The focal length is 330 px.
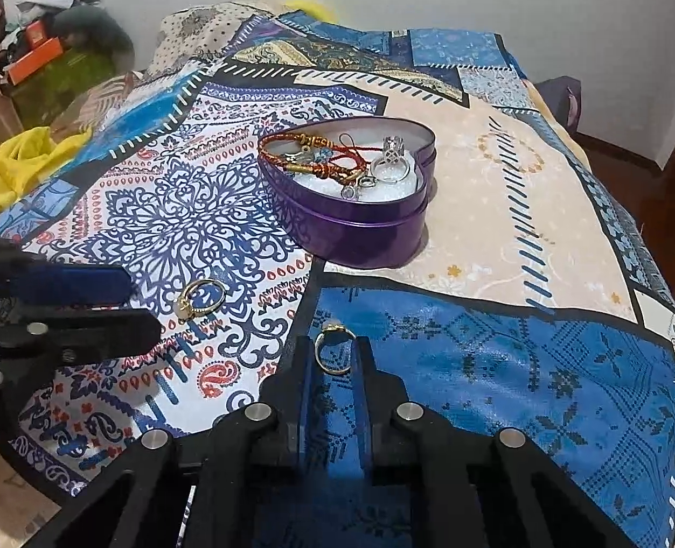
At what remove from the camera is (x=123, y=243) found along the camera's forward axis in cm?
15.8

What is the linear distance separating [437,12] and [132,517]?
1.52 meters

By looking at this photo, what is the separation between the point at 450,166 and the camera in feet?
0.67

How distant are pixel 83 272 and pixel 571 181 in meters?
0.31

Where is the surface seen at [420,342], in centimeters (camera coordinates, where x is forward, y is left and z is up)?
(11.9, -3.1, -2.6)

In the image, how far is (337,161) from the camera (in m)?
0.18

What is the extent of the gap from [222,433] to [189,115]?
11.02 inches

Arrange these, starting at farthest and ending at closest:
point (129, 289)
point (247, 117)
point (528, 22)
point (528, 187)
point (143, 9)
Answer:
point (143, 9), point (528, 22), point (247, 117), point (528, 187), point (129, 289)

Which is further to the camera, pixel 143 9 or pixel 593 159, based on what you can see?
pixel 593 159

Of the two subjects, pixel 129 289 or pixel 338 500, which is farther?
pixel 129 289

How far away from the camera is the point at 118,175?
0.616ft

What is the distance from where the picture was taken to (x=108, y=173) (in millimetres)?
185

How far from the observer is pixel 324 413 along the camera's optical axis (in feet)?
0.36

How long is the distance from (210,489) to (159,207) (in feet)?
0.58

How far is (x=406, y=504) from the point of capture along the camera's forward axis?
8.6 cm

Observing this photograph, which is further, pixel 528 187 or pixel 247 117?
pixel 247 117

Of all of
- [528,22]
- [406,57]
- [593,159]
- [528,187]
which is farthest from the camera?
[593,159]

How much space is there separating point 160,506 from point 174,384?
0.234ft

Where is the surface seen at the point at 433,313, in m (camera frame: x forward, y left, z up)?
(0.127, -0.038, -0.016)

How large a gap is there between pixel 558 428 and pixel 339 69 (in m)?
0.32

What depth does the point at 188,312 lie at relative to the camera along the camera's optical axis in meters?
0.14

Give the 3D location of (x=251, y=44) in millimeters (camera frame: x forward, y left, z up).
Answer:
(443, 139, 379)

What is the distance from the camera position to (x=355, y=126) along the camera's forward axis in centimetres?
19.5
